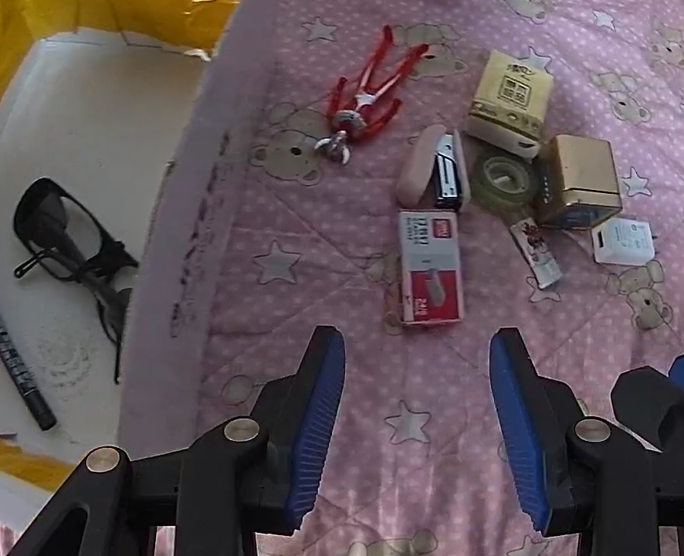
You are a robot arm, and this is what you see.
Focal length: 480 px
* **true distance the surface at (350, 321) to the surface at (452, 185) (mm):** 107
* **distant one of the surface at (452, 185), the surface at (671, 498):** surface at (452, 185)
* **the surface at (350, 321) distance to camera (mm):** 288
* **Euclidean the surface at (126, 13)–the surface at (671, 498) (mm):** 379
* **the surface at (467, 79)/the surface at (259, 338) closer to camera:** surface at (259, 338)
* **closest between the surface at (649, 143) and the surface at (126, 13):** surface at (126, 13)
